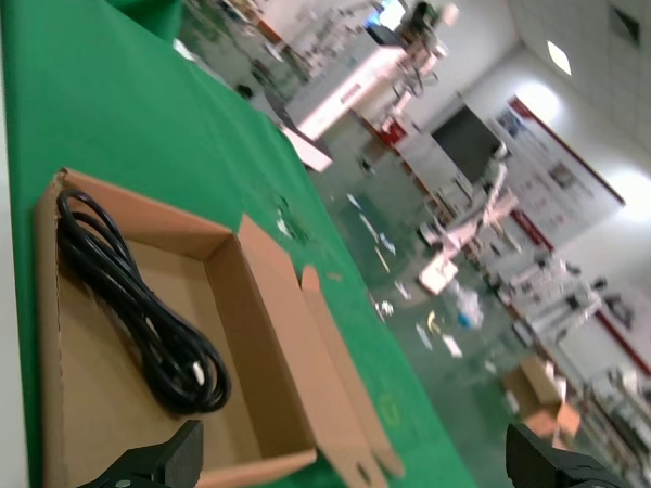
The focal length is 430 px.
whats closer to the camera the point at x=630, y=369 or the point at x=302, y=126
point at x=302, y=126
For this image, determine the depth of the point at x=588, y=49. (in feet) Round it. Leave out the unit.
18
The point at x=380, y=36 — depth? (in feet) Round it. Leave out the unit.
10
